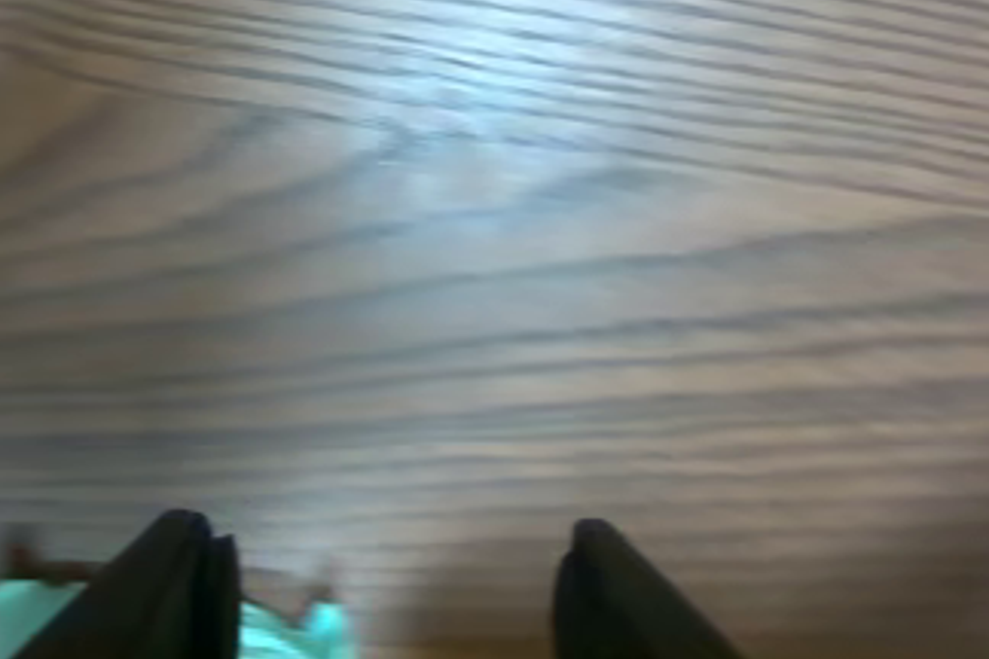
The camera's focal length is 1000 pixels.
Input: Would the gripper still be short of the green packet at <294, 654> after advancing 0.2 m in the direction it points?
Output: nope
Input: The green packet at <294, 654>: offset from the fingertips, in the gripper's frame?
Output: 1.8 cm left, 10.7 cm down and 7.9 cm forward
